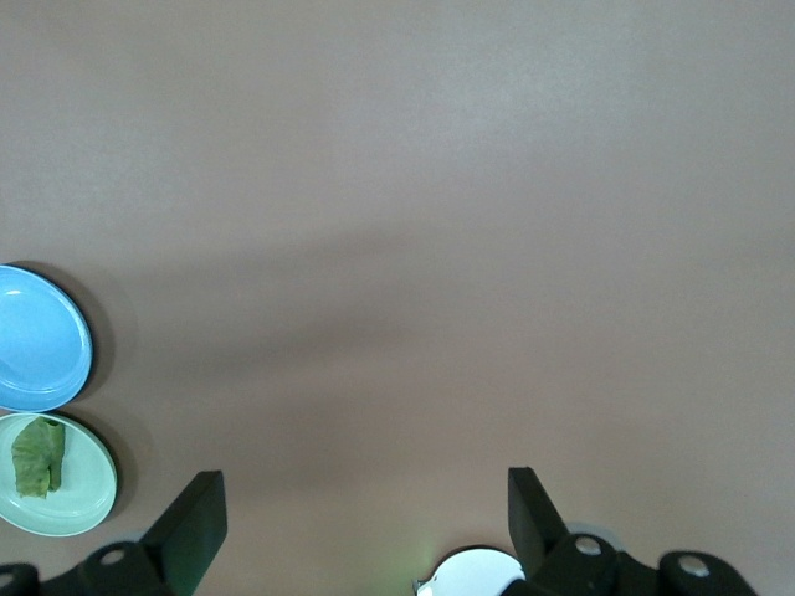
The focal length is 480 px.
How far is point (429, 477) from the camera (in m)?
0.66
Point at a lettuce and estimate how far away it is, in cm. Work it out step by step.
Position in the image: (37, 456)
Opposite edges: (35, 496), (40, 417)
Apparent span = √((40 − 35)² + (496 − 417)²) = 79 px
Physical span ≈ 10.7 cm
Depth = focal length × physical span ÷ apparent span = 480 × 10.7 ÷ 79 = 65.0 cm
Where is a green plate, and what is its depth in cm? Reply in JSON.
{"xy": [87, 496], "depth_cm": 67.7}
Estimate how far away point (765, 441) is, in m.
0.63
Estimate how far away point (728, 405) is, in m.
0.62
